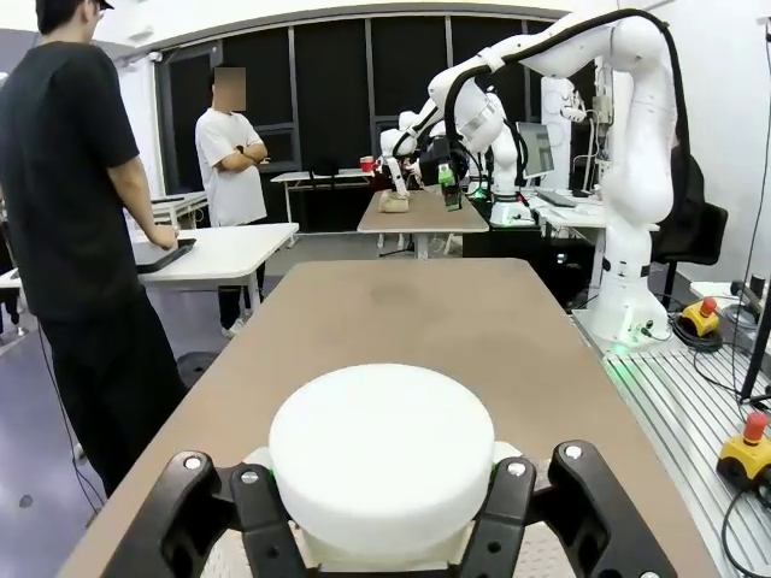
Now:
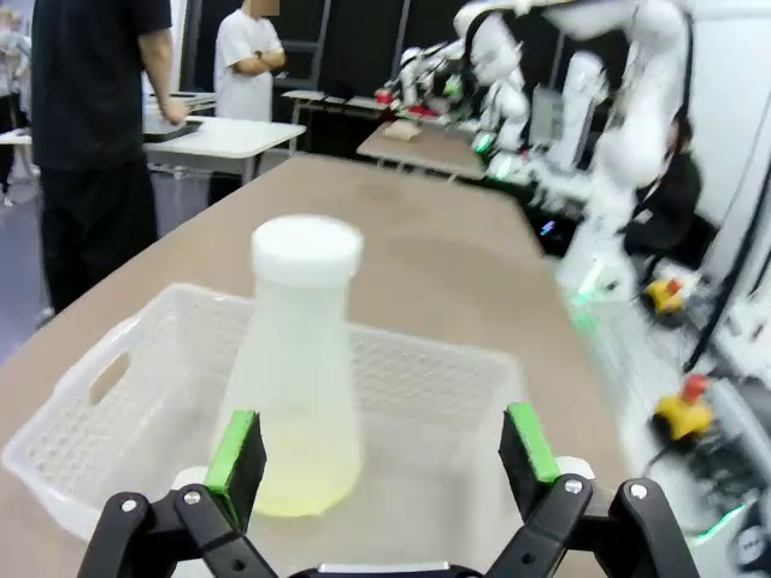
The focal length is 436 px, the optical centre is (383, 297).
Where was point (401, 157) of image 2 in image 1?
[402, 230]
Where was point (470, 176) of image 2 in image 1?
[474, 231]
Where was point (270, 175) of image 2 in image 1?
[278, 292]
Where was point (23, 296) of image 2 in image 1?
[52, 432]
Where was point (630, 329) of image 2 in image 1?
[675, 367]
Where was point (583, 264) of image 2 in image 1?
[615, 314]
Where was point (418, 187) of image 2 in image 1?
[431, 273]
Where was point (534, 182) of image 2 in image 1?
[538, 221]
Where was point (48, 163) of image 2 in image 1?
[46, 314]
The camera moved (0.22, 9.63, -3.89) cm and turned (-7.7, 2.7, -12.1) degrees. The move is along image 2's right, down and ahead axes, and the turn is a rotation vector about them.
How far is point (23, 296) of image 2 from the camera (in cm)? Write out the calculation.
Match in image 1: (52, 432)
Lens distortion: too large to triangulate
Estimated depth ≈ 180.8 cm
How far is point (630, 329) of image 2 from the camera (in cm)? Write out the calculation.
Match in image 1: (675, 367)
Lens distortion: too large to triangulate
Estimated depth ≈ 88.2 cm
